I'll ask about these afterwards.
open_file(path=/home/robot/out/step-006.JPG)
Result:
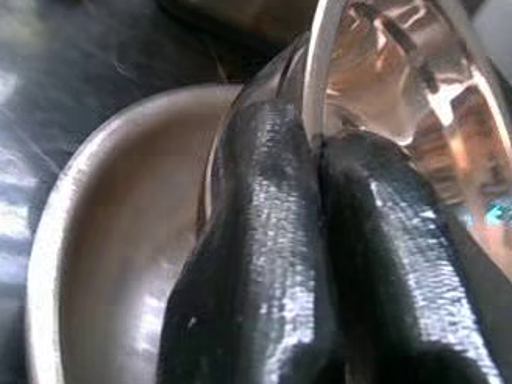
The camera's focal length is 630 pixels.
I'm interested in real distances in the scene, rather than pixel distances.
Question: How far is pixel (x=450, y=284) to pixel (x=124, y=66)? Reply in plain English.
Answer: The estimated distance from pixel (x=124, y=66) to pixel (x=450, y=284) is 21.8 cm.

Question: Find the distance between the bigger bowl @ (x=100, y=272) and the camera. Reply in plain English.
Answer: The bigger bowl @ (x=100, y=272) is at a depth of 16.6 cm.

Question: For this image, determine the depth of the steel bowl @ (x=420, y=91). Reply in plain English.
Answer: The range from the camera to the steel bowl @ (x=420, y=91) is 19.6 cm.

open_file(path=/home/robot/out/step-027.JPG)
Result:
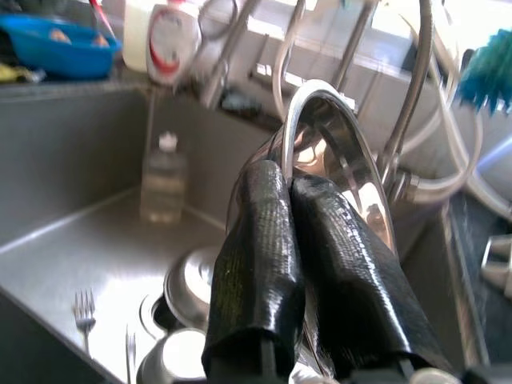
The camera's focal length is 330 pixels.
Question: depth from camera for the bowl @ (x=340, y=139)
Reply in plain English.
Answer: Seen from the camera, the bowl @ (x=340, y=139) lies at a depth of 18.2 cm.

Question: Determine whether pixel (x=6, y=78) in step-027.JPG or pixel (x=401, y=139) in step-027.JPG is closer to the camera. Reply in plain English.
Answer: Looking at pixel (x=6, y=78) in step-027.JPG and pixel (x=401, y=139) in step-027.JPG, what sits nearer the lens is pixel (x=401, y=139) in step-027.JPG.

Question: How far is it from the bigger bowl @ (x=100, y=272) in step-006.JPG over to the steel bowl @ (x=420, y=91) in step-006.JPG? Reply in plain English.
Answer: The bigger bowl @ (x=100, y=272) in step-006.JPG and the steel bowl @ (x=420, y=91) in step-006.JPG sit about 11.1 cm from each other.

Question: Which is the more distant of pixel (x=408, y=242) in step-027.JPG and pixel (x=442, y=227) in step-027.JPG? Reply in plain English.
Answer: Comparing pixel (x=408, y=242) in step-027.JPG with pixel (x=442, y=227) in step-027.JPG, the object at greater depth is pixel (x=408, y=242) in step-027.JPG.

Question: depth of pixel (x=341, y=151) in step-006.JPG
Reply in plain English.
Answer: Measured from the camera, pixel (x=341, y=151) in step-006.JPG is 8.4 cm away.

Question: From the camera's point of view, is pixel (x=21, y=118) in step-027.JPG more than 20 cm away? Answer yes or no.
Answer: yes

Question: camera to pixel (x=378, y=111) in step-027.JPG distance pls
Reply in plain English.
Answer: The scene depth at pixel (x=378, y=111) in step-027.JPG is 48.9 cm.

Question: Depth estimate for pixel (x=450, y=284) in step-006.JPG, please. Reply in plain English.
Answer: The range from the camera to pixel (x=450, y=284) in step-006.JPG is 6.3 cm.

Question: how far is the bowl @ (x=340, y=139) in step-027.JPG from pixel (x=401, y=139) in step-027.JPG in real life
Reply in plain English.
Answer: The bowl @ (x=340, y=139) in step-027.JPG lies at a distance from pixel (x=401, y=139) in step-027.JPG of about 19.6 cm.

